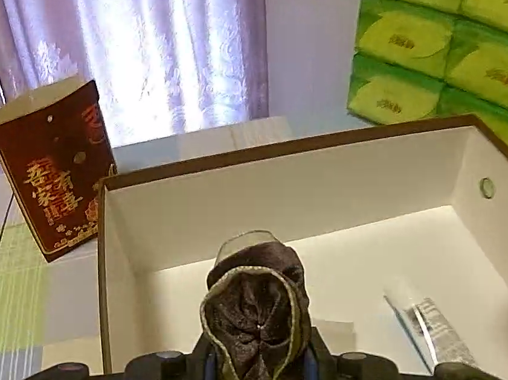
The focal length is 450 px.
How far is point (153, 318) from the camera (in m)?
0.38
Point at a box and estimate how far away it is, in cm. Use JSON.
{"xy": [388, 179], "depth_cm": 40.9}
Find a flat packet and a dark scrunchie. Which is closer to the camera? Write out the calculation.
Flat packet: pixel (434, 330), depth ≈ 33.5 cm
Dark scrunchie: pixel (258, 324), depth ≈ 12.1 cm
Comparison: 12.1 < 33.5
Answer: dark scrunchie
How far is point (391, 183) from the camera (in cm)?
41.4
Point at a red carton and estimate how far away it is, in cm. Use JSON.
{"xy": [56, 173], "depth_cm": 36.2}
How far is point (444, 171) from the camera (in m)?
0.42
